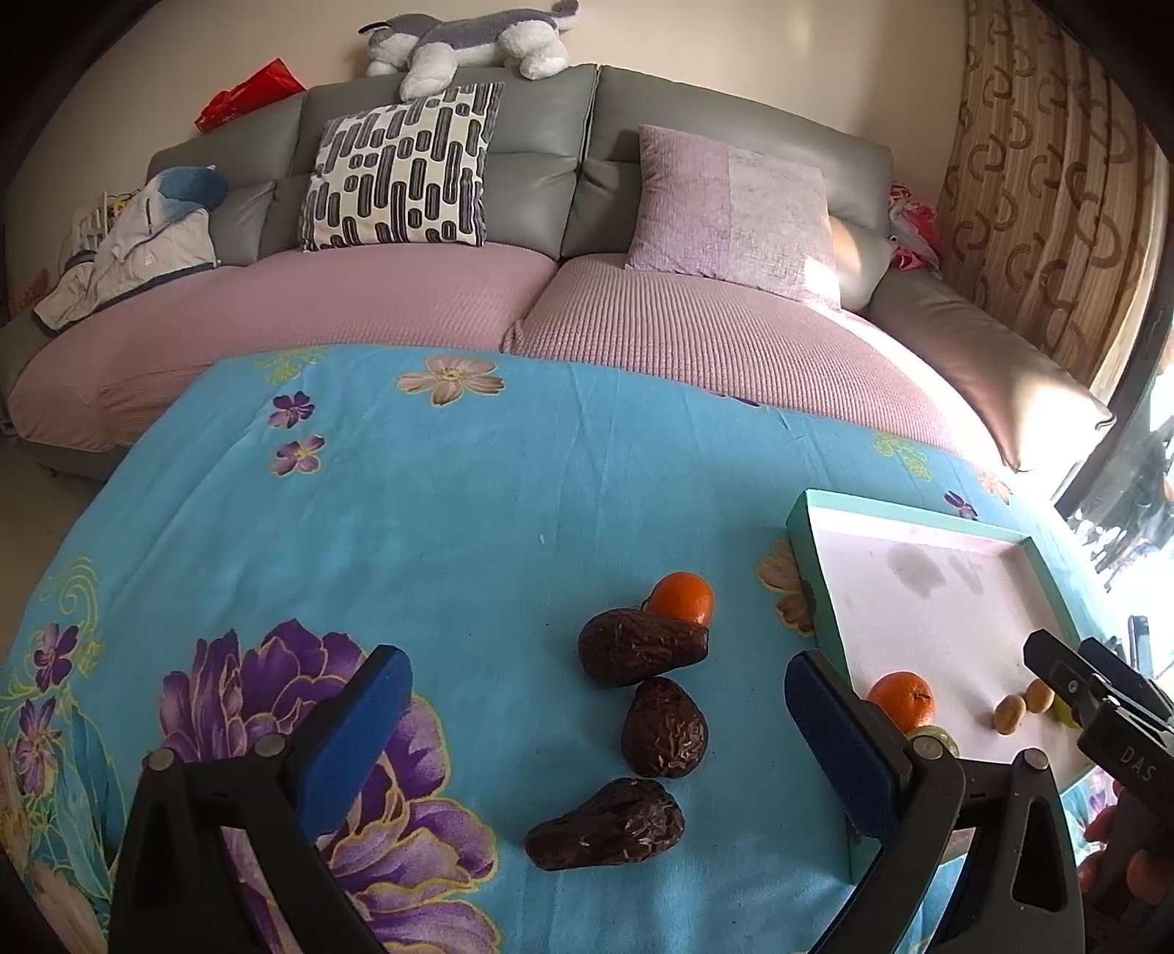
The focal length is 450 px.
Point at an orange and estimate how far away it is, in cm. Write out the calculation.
Location: (682, 594)
Endpoints: (653, 589), (714, 603)
Size in pixels = sqrt((714 - 653)**2 + (603 - 589)**2) = 63 px
Real size ~ 3.0 cm
Depth = focal length * real size / size in pixels = 450 * 3.0 / 63 = 21.4 cm
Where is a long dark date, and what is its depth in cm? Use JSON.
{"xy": [629, 820], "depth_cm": 12.5}
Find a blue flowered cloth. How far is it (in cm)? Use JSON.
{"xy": [323, 505], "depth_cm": 23.8}
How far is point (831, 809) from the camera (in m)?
0.156
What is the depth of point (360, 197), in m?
0.584
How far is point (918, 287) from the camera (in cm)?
73.5
